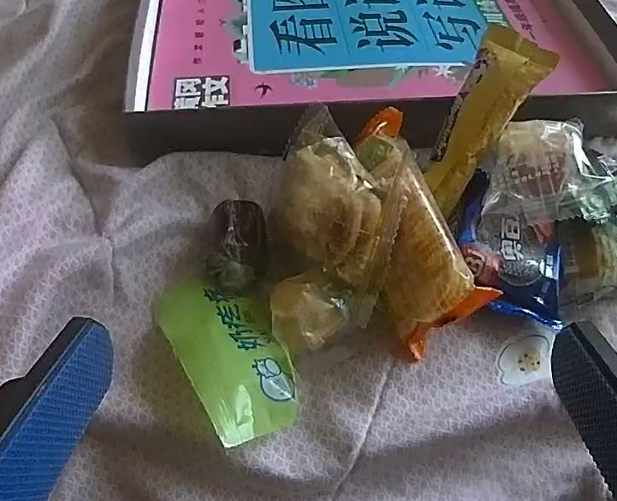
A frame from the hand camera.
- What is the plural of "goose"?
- Geese
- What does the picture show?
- A pile of wrapped snacks lies on a patterned cloth beside a shallow dark box holding a pink book, with gripper jaws at the edges.
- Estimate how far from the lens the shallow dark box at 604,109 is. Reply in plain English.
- The shallow dark box at 604,109 sits about 25.7cm away.
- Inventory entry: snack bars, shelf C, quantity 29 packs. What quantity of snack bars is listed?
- 29 packs
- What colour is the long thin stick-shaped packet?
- It is yellow.
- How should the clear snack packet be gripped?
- Gently, to avoid crushing it
